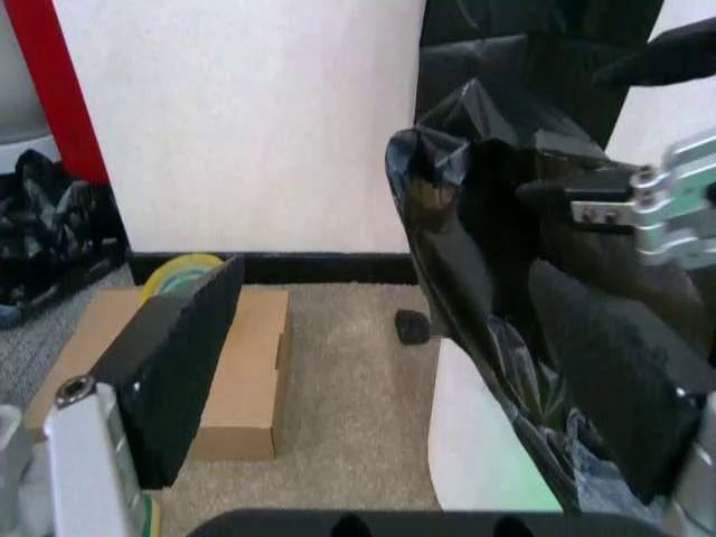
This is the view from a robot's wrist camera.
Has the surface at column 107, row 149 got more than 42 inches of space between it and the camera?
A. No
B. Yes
A. No
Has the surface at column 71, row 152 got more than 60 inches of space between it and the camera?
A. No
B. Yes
A. No
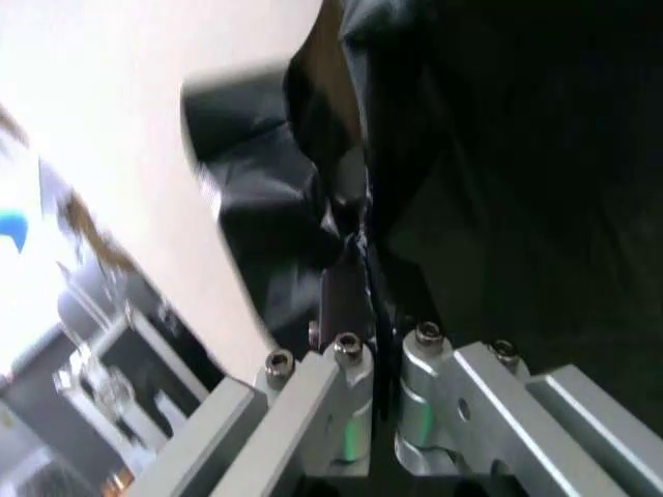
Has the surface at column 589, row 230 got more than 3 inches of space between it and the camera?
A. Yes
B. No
A. Yes
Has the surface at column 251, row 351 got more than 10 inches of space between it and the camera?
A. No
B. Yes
B. Yes
